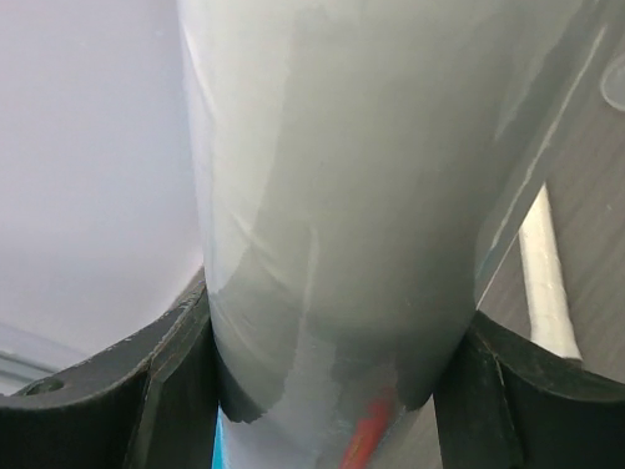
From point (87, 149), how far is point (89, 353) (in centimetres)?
31.5

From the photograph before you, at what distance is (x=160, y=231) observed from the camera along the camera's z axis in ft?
2.381

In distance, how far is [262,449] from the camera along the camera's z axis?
12.3 centimetres

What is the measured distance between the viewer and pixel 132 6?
0.597m

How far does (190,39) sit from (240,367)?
6.6 cm

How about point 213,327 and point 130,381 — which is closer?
point 130,381

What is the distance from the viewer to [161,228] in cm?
72.5

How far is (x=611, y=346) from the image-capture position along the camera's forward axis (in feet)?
0.997

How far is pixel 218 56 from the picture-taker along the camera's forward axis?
0.063 m

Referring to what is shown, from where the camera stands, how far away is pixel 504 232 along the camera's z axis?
0.079 m

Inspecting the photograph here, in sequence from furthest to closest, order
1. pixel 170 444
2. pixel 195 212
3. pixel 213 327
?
pixel 195 212, pixel 213 327, pixel 170 444

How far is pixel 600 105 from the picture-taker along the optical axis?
39.5cm

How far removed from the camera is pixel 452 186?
0.216 feet

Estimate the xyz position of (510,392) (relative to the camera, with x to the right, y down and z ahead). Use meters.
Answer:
(0.030, 0.024, 0.072)

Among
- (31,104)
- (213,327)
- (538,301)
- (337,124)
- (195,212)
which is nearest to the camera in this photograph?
(337,124)

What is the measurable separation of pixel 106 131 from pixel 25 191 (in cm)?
12.4

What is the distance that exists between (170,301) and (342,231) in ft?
2.458

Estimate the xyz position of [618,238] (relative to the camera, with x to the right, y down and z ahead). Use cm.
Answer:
(21.7, 0.3, 33.3)

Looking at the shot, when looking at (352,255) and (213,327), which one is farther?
(213,327)

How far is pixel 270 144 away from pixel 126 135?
644 mm

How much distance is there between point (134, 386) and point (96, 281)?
70.0cm

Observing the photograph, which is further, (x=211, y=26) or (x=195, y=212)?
(x=195, y=212)

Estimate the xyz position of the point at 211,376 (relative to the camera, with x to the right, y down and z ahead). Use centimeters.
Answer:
(-2.4, 3.3, 11.6)
